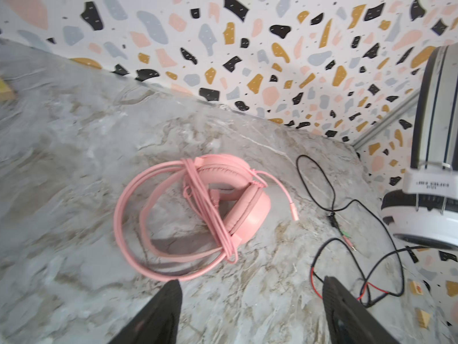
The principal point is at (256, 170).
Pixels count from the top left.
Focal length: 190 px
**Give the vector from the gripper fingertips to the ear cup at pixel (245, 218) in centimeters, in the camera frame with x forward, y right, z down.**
(19.1, -1.2, 0.1)

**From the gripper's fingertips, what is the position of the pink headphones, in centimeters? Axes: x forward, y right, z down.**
(21.0, -6.4, -6.8)

